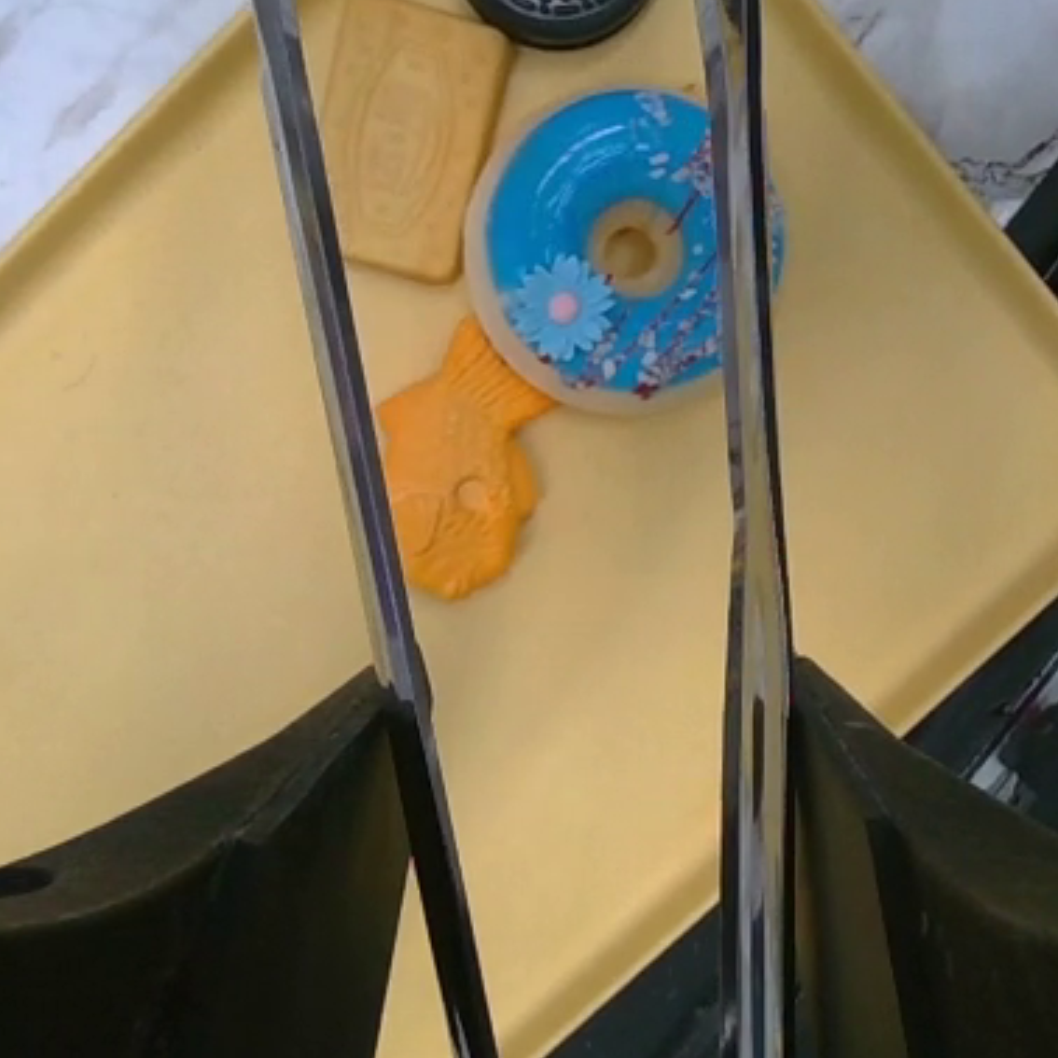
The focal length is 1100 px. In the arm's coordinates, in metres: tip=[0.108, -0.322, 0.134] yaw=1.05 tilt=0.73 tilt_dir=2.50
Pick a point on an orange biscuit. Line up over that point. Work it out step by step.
Orange biscuit: at (418, 82)
Where the gripper would land: (568, 549)
Error right in the image ≈ -0.031 m
Error up in the image ≈ 0.104 m
Image right, in the arm's axes = (cos(yaw), sin(yaw)) = (cos(1.05), sin(1.05)) = (0.498, 0.867)
Image up, in the arm's axes = (-sin(yaw), cos(yaw)) = (-0.867, 0.498)
Move = error right · image right + error up · image up = -0.031 · (0.498, 0.867) + 0.104 · (-0.867, 0.498) = (-0.106, 0.025) m
Target = tip + move = (0.108, -0.322) + (-0.106, 0.025) = (0.002, -0.297) m
Length of the move = √((-0.106)² + 0.025²) = 0.109 m
Lined up before the move (within 0.02 m)? 0.109 ≥ 0.02, so no
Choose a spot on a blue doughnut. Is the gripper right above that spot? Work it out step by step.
Blue doughnut: at (597, 337)
Where the gripper would land: (568, 549)
Error right in the image ≈ 0.005 m
Error up in the image ≈ 0.049 m
Image right, in the arm's axes = (cos(yaw), sin(yaw)) = (cos(1.05), sin(1.05)) = (0.498, 0.867)
Image up, in the arm's axes = (-sin(yaw), cos(yaw)) = (-0.867, 0.498)
Move = error right · image right + error up · image up = 0.005 · (0.498, 0.867) + 0.049 · (-0.867, 0.498) = (-0.040, 0.029) m
Target = tip + move = (0.108, -0.322) + (-0.040, 0.029) = (0.068, -0.293) m
Length of the move = √((-0.040)² + 0.029²) = 0.049 m
Lined up (within 0.02 m)? 0.049 ≥ 0.02, so no
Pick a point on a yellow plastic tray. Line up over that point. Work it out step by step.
Yellow plastic tray: at (51, 580)
Where the gripper would land: (568, 549)
Error right in the image ≈ -0.121 m
Error up in the image ≈ -0.005 m
Image right, in the arm's axes = (cos(yaw), sin(yaw)) = (cos(1.05), sin(1.05)) = (0.498, 0.867)
Image up, in the arm's axes = (-sin(yaw), cos(yaw)) = (-0.867, 0.498)
Move = error right · image right + error up · image up = -0.121 · (0.498, 0.867) + (-0.005) · (-0.867, 0.498) = (-0.056, -0.107) m
Target = tip + move = (0.108, -0.322) + (-0.056, -0.107) = (0.052, -0.429) m
Length of the move = √((-0.056)² + (-0.107)²) = 0.121 m
Lined up before the move (within 0.02 m)? 0.121 ≥ 0.02, so no
